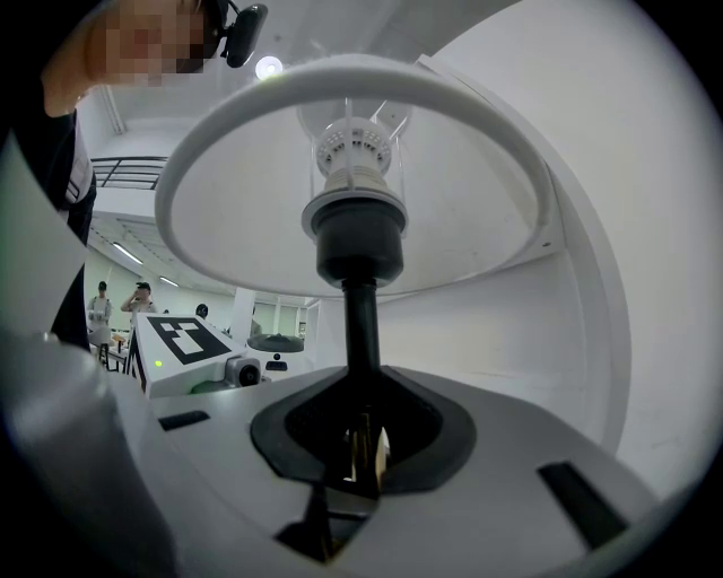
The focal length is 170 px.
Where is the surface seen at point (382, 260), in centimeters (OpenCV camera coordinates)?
(0.8, -1.3, 8.8)

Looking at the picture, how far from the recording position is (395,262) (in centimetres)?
9.3

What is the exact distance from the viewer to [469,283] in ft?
1.219

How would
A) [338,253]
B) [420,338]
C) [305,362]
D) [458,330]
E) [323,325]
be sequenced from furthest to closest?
[305,362], [323,325], [420,338], [458,330], [338,253]

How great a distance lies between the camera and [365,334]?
0.090 meters

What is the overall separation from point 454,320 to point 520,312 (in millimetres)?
155

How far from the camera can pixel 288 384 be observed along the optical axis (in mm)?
75

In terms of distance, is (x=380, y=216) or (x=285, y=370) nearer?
(x=380, y=216)

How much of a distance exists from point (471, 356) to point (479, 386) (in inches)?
2.75

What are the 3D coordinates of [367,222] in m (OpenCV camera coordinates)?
(0.000, -0.033, 0.089)

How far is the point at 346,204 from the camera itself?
0.294ft

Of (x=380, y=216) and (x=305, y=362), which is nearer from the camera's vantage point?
(x=380, y=216)

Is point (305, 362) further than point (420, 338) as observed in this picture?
Yes

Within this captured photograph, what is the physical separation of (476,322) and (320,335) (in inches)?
18.61

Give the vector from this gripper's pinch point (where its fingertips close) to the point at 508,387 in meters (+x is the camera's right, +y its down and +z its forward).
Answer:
(0.283, 0.149, 0.138)

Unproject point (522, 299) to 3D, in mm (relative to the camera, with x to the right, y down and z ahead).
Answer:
(300, 30, 262)

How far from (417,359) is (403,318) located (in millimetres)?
136

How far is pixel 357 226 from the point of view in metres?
0.088

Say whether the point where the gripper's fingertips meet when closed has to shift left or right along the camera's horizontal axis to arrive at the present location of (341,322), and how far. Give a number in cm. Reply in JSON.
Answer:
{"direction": "left", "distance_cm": 8.4}

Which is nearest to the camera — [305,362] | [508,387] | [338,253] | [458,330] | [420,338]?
[338,253]

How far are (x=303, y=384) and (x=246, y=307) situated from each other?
2078mm

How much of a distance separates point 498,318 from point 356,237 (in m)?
0.362

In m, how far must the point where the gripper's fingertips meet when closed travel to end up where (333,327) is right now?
0.508

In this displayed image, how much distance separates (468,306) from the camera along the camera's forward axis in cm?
36.7

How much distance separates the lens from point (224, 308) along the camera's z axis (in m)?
4.633

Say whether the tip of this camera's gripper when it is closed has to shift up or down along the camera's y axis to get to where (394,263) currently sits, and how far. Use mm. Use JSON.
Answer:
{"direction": "up", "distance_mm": 64}

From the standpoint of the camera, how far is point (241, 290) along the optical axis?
1.689 meters
